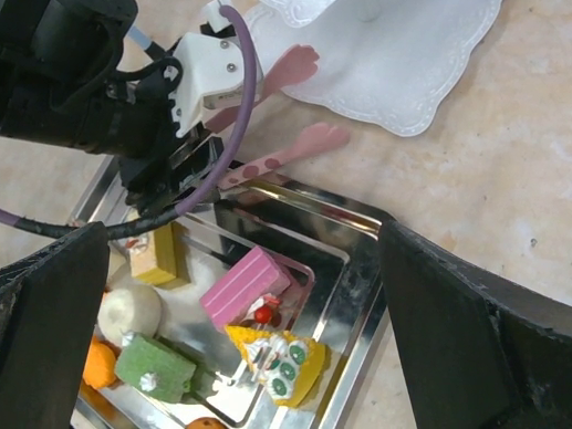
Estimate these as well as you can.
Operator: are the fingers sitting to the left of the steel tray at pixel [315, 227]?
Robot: Yes
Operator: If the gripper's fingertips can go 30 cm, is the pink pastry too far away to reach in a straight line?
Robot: No
